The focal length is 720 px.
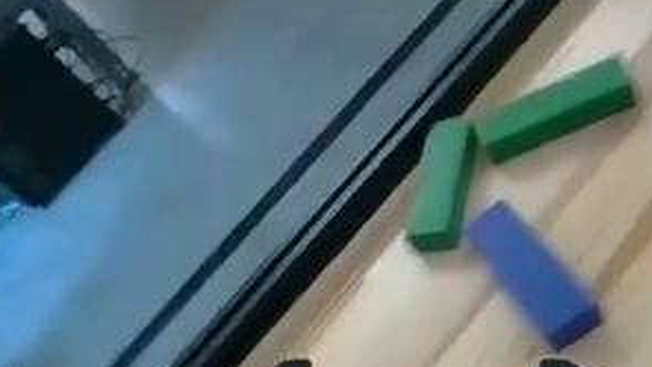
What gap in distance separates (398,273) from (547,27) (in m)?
0.17

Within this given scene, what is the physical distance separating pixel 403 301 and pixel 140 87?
9.266ft

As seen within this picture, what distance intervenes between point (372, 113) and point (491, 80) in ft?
5.40

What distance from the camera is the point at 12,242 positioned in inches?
107.86

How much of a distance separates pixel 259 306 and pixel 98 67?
282.0 centimetres

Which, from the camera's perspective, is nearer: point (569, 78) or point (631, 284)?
point (631, 284)

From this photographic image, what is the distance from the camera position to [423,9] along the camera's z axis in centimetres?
224.8

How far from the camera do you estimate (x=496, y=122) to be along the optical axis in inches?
14.32

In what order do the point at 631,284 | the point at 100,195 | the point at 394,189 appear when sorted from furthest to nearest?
the point at 100,195
the point at 394,189
the point at 631,284

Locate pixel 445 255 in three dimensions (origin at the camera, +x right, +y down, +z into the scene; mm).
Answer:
(58, 35, 342)

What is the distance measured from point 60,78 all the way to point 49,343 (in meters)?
1.04

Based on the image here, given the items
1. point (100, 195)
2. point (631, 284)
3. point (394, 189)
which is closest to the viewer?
point (631, 284)

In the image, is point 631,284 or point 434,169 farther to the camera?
point 434,169

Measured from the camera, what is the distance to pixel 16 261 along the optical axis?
2.61 meters

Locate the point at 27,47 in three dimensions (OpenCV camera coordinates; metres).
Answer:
(-1.050, -0.471, 2.665)

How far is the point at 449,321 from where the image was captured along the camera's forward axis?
315mm

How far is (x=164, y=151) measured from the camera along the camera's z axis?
2553mm

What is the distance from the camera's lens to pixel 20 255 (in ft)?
8.66

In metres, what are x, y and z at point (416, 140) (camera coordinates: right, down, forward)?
(0.049, -0.023, 0.391)

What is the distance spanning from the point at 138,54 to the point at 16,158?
2.648 ft

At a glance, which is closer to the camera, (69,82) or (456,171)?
(456,171)

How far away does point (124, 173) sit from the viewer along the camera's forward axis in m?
2.62

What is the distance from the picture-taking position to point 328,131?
2108 mm
